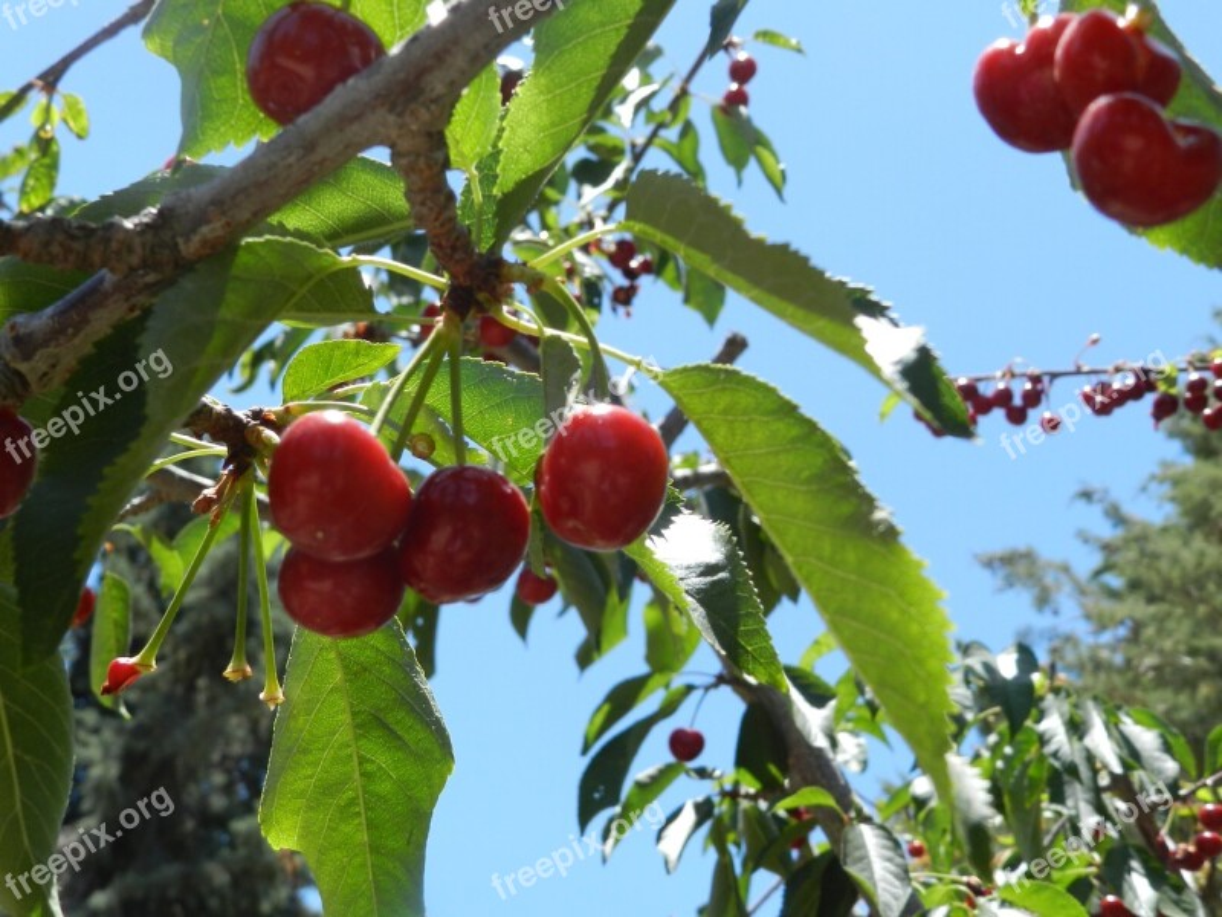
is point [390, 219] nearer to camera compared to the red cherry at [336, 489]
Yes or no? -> No.
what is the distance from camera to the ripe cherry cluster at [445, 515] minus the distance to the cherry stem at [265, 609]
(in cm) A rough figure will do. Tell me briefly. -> Just about -6 cm.
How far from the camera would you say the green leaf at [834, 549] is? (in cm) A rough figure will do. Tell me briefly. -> Somewhere near 24 cm.
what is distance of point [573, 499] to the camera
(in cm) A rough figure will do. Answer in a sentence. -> I'd estimate 25 cm.
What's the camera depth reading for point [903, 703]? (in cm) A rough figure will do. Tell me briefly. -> Close to 23 cm.
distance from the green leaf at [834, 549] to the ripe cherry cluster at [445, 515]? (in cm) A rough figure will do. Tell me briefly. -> Best guess: 5 cm.
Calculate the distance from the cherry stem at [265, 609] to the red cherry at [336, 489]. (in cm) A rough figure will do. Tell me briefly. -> roughly 8 cm
